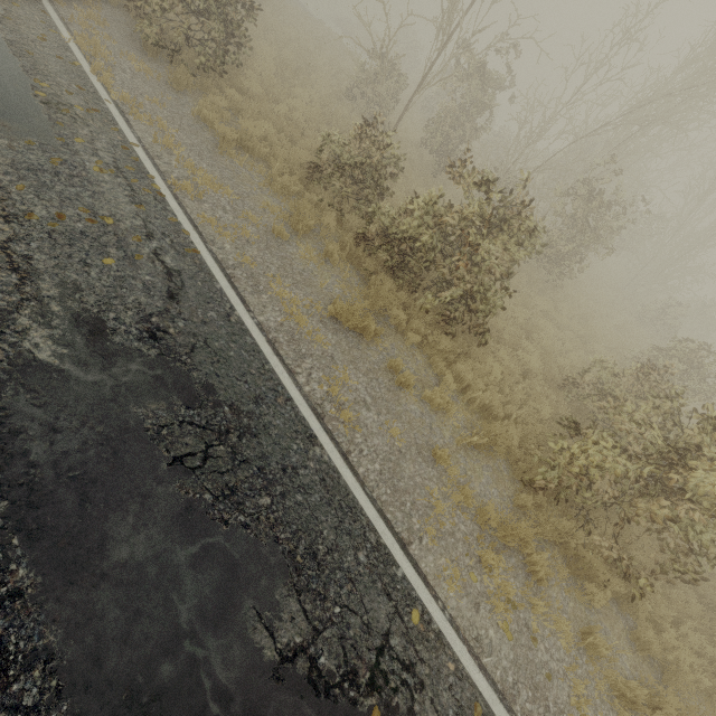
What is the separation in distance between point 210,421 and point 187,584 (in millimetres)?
1715

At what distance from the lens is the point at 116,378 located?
4.11 meters

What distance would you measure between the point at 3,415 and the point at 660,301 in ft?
83.1

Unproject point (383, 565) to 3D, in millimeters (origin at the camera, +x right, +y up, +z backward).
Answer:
(313, -2579, -4449)

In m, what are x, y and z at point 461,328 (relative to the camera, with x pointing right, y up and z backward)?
(2.69, 0.77, -9.32)

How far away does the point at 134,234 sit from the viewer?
555 centimetres

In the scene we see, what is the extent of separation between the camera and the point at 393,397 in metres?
6.59

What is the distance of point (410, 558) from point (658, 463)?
4.56 metres

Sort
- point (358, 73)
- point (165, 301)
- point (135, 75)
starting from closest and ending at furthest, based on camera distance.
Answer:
point (165, 301)
point (135, 75)
point (358, 73)

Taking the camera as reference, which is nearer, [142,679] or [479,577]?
[142,679]

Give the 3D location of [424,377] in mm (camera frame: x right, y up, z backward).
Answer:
(1383, -407, -7438)

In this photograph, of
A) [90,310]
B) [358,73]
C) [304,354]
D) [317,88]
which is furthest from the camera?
[317,88]

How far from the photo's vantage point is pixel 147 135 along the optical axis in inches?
296

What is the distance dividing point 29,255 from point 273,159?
6.31m

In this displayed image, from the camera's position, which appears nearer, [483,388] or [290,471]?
[290,471]

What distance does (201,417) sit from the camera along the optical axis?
4.36m

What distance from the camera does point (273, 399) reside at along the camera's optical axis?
5.07 metres

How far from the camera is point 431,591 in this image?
4621 millimetres

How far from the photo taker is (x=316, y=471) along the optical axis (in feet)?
15.6

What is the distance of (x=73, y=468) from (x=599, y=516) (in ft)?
28.2

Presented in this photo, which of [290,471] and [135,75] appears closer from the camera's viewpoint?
[290,471]

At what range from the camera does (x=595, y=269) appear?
826 inches
